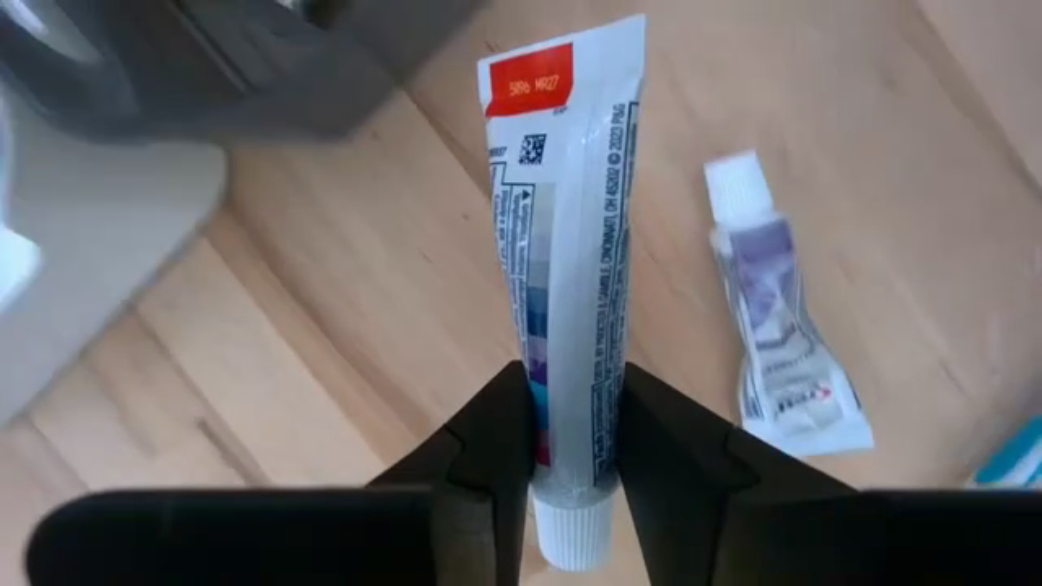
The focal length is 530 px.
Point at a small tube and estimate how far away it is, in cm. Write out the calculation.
Pixel: (798, 397)
Endpoints: (705, 171), (817, 453)
Size in the image = √((817 − 705)² + (453 − 171)²) = 303 px
Actual size ≈ 9.7 cm
Depth = focal length × actual size / size in the image = 530 × 9.7 / 303 = 17.0 cm
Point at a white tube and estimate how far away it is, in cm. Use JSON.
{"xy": [559, 87], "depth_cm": 8.2}
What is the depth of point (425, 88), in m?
0.175
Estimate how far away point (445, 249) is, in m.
0.183
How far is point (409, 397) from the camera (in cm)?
19.3
